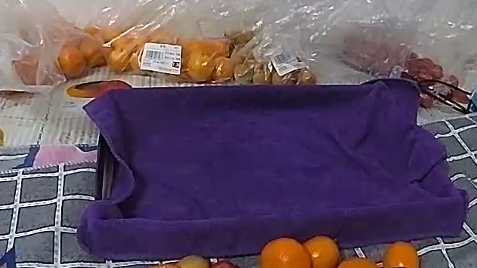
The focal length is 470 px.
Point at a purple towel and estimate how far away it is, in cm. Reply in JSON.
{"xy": [218, 170], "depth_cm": 45.2}
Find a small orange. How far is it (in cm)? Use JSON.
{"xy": [285, 262], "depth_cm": 33.0}
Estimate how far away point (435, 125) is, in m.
0.515
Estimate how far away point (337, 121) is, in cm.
51.5
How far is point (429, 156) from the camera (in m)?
0.418
